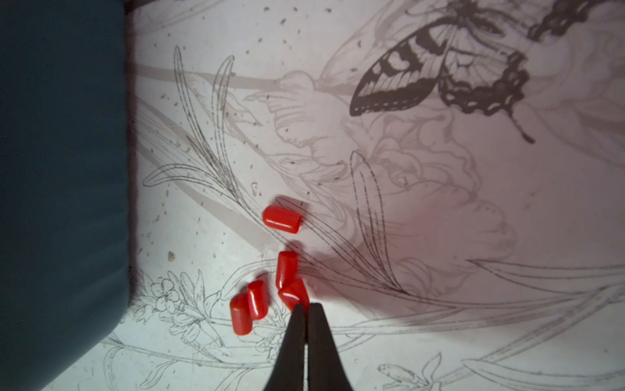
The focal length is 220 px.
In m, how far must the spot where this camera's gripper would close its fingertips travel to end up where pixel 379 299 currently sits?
0.035

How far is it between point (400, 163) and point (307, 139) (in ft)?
0.135

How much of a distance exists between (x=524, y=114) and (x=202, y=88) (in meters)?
0.135

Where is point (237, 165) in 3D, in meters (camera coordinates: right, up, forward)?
(-0.035, 0.012, 0.111)

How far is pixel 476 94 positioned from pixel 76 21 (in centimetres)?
15.6

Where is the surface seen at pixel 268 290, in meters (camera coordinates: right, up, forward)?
(-0.021, -0.049, 0.118)

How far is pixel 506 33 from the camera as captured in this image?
7.7 cm

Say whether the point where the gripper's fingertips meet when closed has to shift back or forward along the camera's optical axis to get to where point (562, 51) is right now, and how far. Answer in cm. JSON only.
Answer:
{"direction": "back", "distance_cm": 2.1}

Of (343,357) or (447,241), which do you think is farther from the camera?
(343,357)

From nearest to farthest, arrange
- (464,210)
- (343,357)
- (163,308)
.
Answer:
(464,210), (343,357), (163,308)

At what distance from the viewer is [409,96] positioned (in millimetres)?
87

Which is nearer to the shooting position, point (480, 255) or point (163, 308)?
point (480, 255)

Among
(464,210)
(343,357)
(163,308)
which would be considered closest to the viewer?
(464,210)

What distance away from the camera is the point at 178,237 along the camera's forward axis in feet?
0.417

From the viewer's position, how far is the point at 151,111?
0.118 meters

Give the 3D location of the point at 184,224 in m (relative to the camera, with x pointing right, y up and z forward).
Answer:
(-0.070, -0.018, 0.125)

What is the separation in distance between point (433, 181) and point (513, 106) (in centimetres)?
3.6

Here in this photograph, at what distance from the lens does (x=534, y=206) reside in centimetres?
8.3

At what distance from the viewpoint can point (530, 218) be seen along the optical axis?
0.274 ft

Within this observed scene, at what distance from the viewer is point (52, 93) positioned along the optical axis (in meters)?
0.081

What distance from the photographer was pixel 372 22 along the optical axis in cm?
8.6

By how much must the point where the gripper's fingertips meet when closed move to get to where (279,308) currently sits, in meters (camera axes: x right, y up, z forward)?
(-0.015, -0.008, 0.022)

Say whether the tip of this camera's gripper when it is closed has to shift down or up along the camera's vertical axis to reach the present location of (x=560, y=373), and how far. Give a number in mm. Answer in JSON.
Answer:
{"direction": "down", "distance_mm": 18}

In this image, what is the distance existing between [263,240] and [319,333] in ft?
0.170

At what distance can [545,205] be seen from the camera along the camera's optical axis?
82 millimetres

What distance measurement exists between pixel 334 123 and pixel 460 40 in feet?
0.173
